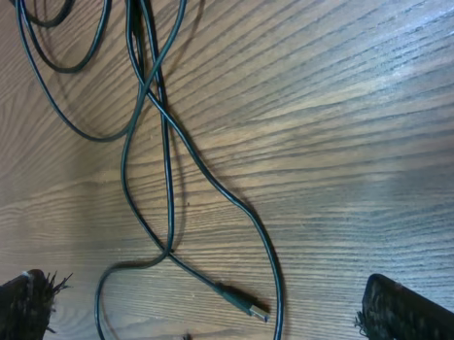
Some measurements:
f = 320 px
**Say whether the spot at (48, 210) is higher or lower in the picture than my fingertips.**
Higher.

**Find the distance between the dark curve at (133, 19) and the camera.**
24.4 cm.

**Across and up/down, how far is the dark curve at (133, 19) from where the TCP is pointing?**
Left: 6.2 cm; up: 7.8 cm.

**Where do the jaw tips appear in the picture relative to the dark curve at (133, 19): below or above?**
Below.

